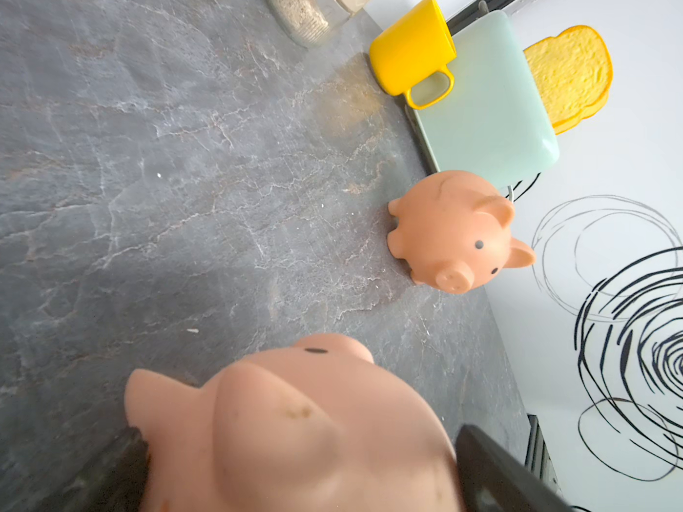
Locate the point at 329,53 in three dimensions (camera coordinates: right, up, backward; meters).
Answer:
(-0.016, 0.214, -0.366)

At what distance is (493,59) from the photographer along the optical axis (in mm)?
466

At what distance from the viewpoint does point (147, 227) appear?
13.7 cm

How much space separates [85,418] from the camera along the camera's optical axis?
10.2 cm

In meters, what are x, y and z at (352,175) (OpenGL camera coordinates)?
(0.008, 0.074, -0.326)

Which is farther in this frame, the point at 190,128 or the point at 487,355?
the point at 487,355

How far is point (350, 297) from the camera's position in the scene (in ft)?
0.86

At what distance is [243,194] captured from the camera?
19.3cm

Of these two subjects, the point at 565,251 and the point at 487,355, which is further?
the point at 565,251

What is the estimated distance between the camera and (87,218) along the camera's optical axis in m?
0.12

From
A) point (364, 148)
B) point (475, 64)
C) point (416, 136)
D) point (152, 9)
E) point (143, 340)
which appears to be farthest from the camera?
point (416, 136)

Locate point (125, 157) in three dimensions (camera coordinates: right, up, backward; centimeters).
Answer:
(-9.8, 4.2, -13.6)

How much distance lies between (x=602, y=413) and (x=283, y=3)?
0.76m

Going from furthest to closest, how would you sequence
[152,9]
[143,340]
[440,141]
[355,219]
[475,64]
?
[440,141] → [475,64] → [355,219] → [152,9] → [143,340]

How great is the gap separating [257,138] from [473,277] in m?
0.22

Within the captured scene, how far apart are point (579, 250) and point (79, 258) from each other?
28.82 inches

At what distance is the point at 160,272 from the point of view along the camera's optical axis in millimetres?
137

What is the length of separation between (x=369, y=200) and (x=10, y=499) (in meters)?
0.31

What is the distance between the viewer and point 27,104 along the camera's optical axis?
10.9cm

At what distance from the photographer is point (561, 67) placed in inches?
18.71

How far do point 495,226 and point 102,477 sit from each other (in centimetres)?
30.6

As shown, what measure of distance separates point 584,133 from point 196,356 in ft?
2.37

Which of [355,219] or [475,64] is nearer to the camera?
[355,219]
